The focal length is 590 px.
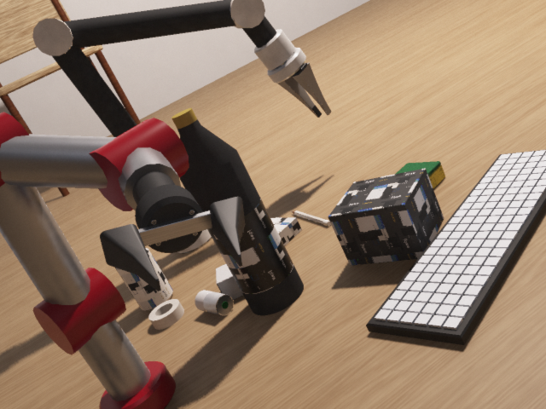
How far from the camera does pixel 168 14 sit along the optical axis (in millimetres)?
1103

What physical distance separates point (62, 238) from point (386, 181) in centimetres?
45.7

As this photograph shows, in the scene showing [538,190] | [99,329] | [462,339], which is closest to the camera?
[462,339]

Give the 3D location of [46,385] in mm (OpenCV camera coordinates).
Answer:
(-367, 294, 976)

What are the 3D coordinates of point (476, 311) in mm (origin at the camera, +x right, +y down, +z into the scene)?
(226, 119, 644)

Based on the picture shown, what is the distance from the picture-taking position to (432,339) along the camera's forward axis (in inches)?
25.57

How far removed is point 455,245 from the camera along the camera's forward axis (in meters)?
0.773

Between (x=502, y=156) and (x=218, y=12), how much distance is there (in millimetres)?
580

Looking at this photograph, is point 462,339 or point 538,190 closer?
point 462,339

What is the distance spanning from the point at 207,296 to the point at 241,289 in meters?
0.088

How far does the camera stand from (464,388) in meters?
0.572

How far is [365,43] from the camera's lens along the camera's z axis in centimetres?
253.2

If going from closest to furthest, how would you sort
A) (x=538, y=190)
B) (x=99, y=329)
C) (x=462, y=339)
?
(x=462, y=339)
(x=99, y=329)
(x=538, y=190)

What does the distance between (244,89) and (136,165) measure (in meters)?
2.290

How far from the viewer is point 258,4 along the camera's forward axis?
1.117 meters

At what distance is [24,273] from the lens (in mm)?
1621

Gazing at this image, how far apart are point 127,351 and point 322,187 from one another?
59.6cm

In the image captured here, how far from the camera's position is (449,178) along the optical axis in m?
1.002

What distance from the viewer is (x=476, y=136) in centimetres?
111.1

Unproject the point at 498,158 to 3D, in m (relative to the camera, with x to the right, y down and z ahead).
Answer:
(0.369, -0.075, 0.946)

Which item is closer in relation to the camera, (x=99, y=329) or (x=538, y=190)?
(x=99, y=329)

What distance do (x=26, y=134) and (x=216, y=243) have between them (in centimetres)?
29.8
